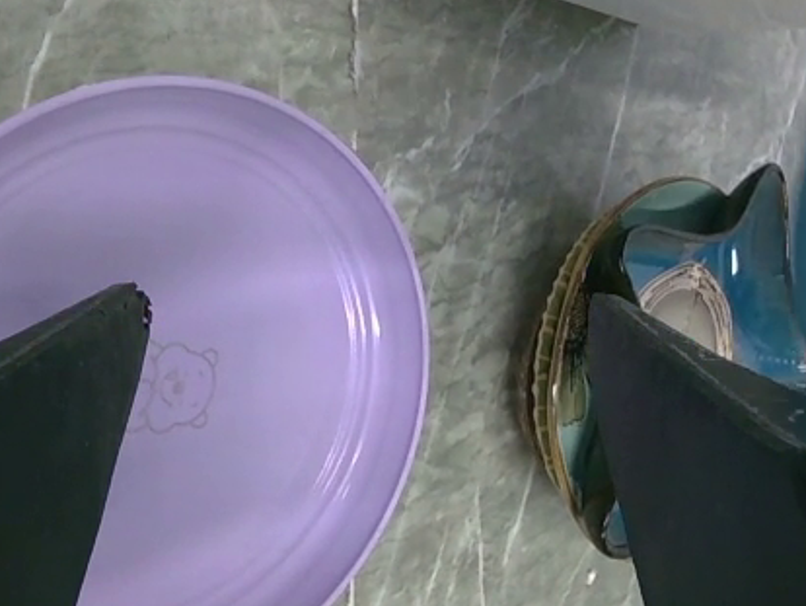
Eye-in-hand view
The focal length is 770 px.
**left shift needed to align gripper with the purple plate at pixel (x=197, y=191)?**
Yes

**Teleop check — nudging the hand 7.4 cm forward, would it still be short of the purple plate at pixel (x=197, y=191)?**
Yes

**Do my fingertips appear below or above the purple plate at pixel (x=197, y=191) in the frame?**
Below

